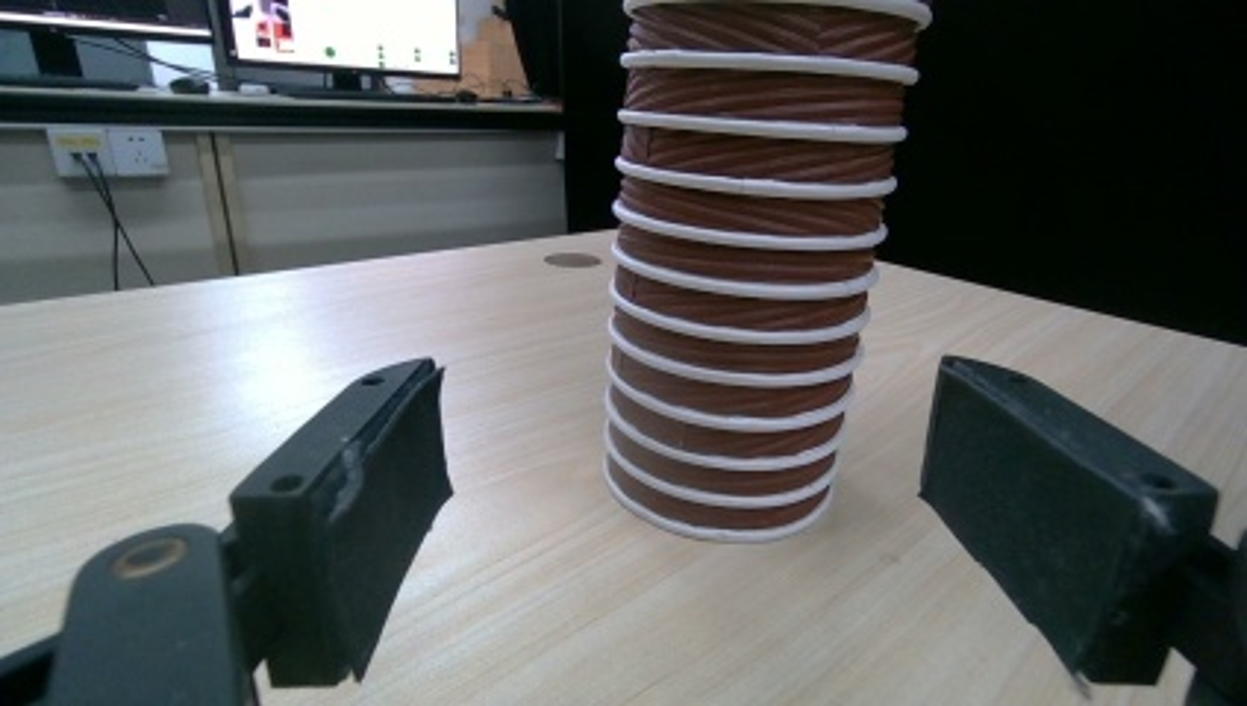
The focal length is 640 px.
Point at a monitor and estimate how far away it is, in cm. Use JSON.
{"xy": [360, 36], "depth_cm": 173.0}
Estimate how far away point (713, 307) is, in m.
0.185
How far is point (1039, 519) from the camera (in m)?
0.077
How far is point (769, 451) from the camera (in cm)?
20.0
